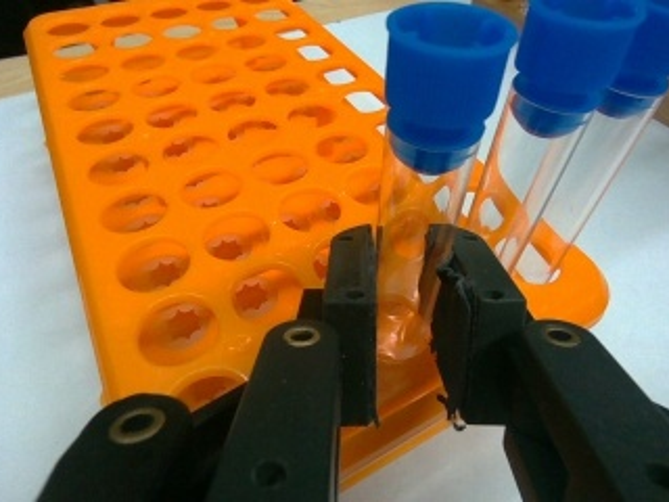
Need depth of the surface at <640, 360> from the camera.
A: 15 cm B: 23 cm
A: 15 cm
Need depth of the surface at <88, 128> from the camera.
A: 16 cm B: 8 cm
A: 16 cm
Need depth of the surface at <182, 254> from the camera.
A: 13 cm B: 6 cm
A: 13 cm
